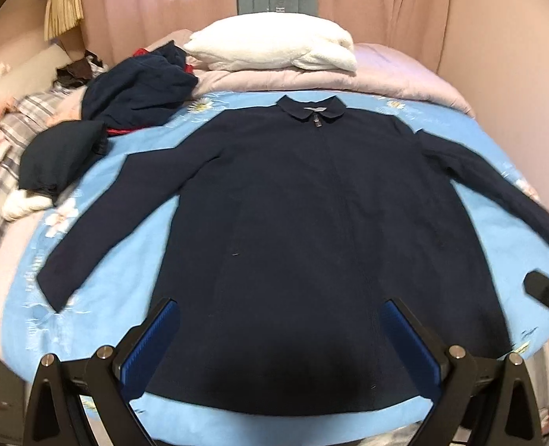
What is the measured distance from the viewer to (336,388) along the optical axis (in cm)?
17.7

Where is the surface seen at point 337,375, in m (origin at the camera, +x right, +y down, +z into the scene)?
(0.057, 0.138, 0.185)

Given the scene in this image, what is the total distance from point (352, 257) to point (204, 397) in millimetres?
216

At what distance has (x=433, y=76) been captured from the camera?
65.5cm

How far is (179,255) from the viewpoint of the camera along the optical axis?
0.913ft

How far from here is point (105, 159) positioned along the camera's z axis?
1.461 ft

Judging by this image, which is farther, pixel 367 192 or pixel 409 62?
pixel 409 62

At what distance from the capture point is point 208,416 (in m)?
0.168

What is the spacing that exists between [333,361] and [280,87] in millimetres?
651

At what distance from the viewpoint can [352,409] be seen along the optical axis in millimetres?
164

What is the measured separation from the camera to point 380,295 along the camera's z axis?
0.234 m

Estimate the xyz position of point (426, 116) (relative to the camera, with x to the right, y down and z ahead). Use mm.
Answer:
(430, -312, 551)

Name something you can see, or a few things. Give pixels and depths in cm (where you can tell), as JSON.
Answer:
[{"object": "folded white blanket", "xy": [275, 49], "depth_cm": 53.5}, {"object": "pale pink quilt", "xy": [393, 77], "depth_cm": 61.5}, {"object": "bed", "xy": [493, 220]}, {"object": "plain pinkish wall", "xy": [519, 53]}]

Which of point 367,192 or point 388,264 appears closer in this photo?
point 388,264

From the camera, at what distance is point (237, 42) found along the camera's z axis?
20.83 inches

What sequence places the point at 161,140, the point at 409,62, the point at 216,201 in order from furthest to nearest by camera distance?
the point at 409,62
the point at 161,140
the point at 216,201

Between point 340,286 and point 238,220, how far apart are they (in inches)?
5.86

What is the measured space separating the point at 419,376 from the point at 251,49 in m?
0.717
